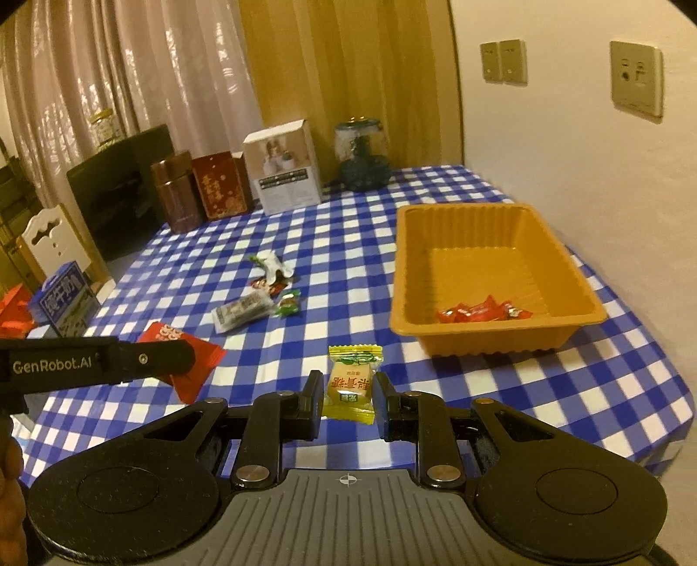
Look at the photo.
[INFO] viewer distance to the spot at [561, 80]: 0.320 m
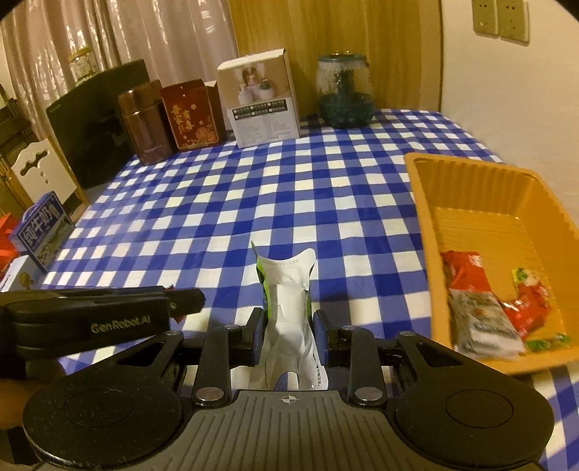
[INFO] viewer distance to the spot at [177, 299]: 0.146 m
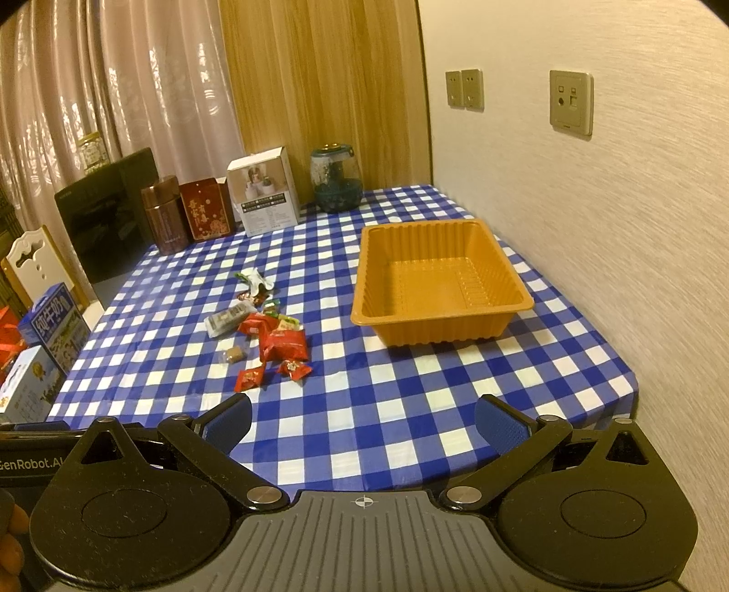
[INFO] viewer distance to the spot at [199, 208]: 0.759 m
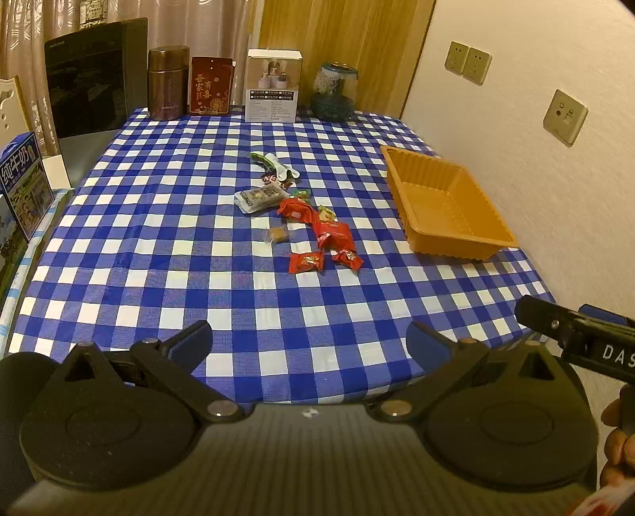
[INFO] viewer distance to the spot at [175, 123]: 0.646 m
